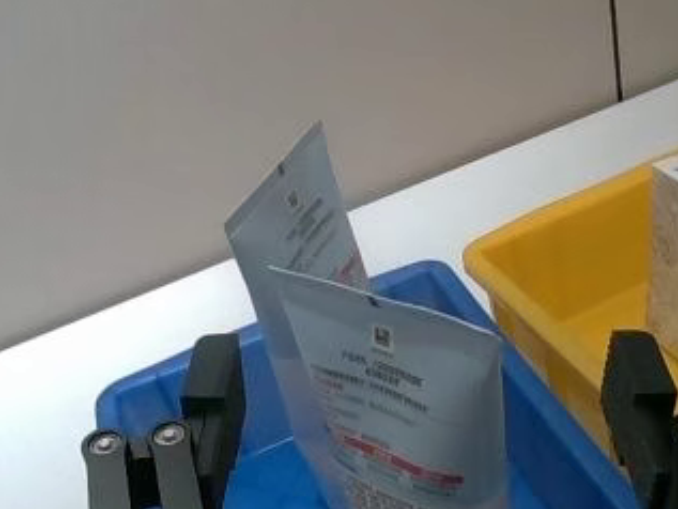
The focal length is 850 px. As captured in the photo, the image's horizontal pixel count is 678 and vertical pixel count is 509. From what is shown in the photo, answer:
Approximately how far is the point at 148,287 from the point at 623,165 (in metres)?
0.328

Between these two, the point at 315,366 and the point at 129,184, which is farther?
the point at 129,184

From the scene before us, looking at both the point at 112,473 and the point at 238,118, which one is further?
the point at 238,118

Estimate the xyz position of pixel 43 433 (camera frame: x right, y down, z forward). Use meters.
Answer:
(-0.158, 0.096, 0.462)

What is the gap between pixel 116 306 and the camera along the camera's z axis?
0.545 m

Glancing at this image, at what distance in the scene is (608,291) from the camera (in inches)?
17.55

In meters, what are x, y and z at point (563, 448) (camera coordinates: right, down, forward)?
(0.079, 0.068, 0.289)

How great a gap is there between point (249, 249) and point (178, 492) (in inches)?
4.85

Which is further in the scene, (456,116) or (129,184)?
(456,116)

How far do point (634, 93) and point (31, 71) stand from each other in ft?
1.438

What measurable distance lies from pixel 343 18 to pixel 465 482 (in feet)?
1.206

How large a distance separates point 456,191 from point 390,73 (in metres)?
0.091

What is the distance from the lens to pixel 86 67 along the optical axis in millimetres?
484

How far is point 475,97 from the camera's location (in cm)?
59.3

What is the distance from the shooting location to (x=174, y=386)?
39.6 cm

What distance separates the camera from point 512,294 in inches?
14.11

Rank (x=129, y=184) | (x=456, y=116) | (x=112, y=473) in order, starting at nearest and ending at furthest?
1. (x=112, y=473)
2. (x=129, y=184)
3. (x=456, y=116)

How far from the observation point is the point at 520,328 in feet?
1.194

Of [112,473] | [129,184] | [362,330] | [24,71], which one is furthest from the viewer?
[129,184]

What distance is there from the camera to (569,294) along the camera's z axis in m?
0.433

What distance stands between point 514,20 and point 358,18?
0.118 metres

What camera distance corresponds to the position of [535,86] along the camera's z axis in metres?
0.607

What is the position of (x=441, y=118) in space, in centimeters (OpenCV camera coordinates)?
(7.3, -9.6, 59.1)
